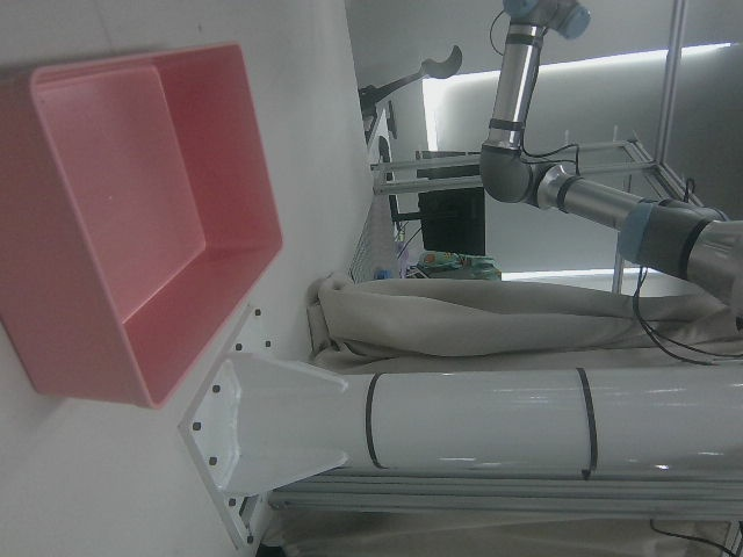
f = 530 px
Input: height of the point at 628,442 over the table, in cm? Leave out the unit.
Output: 49.3
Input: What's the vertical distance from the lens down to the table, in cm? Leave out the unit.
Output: 33.5
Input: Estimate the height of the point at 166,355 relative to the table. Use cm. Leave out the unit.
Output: 7.5
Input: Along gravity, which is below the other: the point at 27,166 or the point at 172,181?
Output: point at 172,181
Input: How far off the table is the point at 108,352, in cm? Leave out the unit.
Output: 8.2
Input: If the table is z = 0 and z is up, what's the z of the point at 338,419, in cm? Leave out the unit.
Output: 15.4
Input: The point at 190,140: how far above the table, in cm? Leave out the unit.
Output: 1.8
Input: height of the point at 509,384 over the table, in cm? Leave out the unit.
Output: 36.7
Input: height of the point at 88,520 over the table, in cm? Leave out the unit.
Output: 0.0
